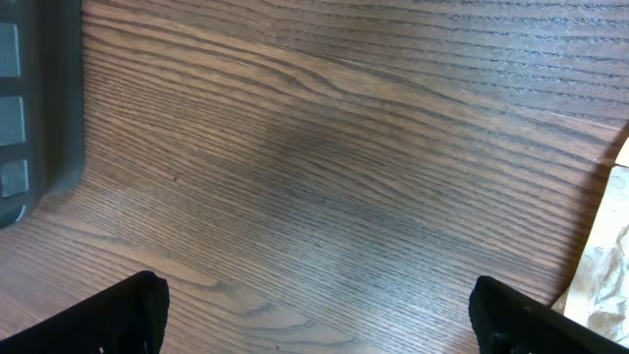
Prompt: Estimate how far the spot at (35, 43) lies from the spot at (367, 93) in the physical scene. [meters]
Response: ~0.185 metres

Prompt: Would the spot at (35, 43) be farther from the viewpoint than the spot at (576, 331)?
Response: yes

Prompt: Can you tell how far the spot at (367, 93) is from the camera? [meters]
Response: ~0.165 metres

Prompt: For this image, determine the depth of the spot at (113, 165). [meters]
Response: ~0.228 metres

Prompt: Camera-to-spot at (585, 294) range? [meters]
Response: ~0.160 metres

